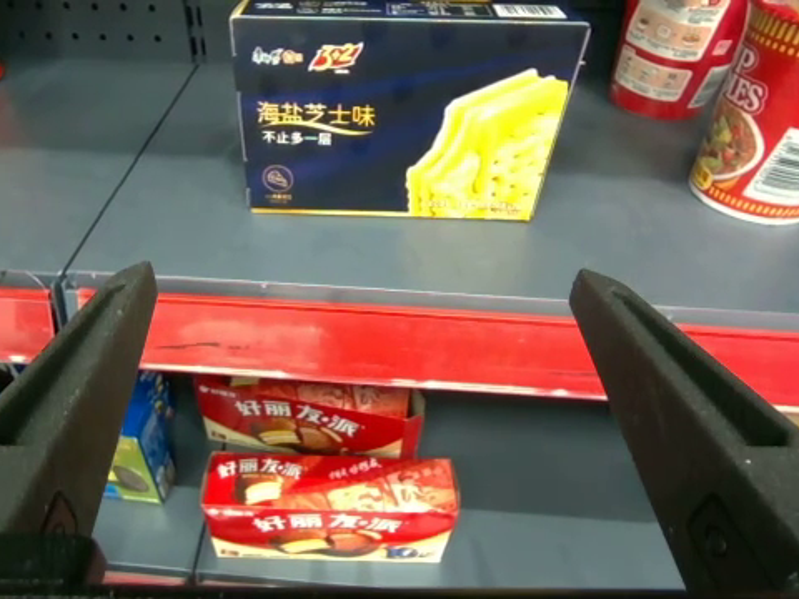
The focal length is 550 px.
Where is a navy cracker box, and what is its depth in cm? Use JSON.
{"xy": [406, 108], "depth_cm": 27.9}
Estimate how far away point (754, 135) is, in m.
0.295
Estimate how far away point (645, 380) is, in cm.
9.6
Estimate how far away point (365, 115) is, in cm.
28.1
